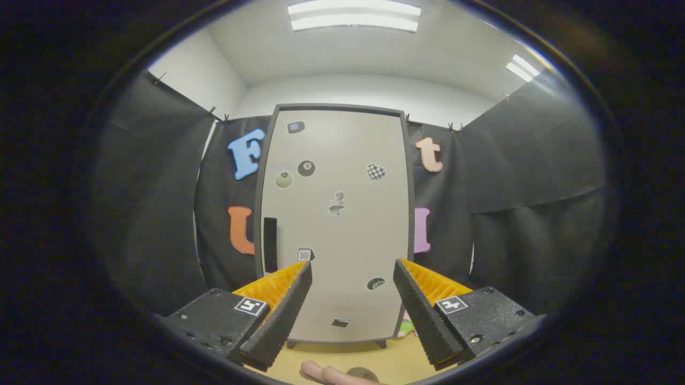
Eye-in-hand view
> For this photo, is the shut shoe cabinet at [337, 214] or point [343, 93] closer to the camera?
The shut shoe cabinet at [337, 214].
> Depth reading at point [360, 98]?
1.362 meters.
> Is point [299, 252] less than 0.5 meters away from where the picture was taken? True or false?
True.
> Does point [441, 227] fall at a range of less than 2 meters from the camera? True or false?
True.
